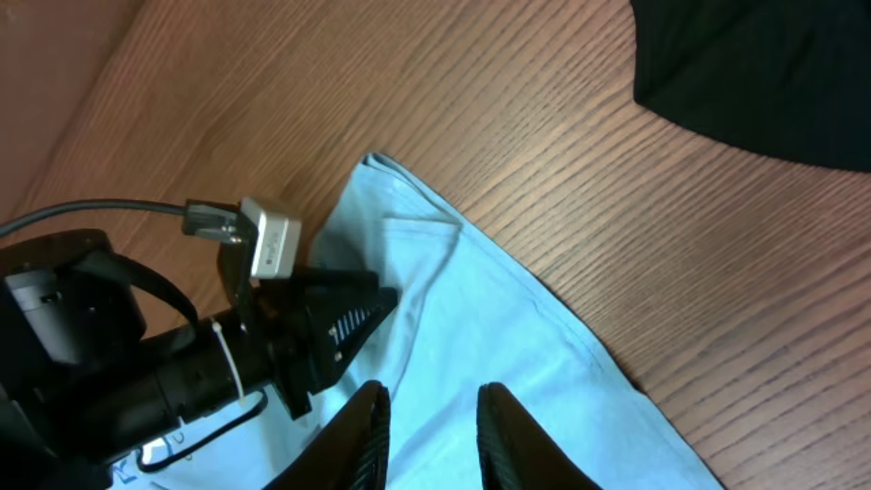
Q: How far apart are the fingertips and the cloth at 479,328, in millimeters? Tell me briefly.
A: About 237mm from the cloth at 479,328.
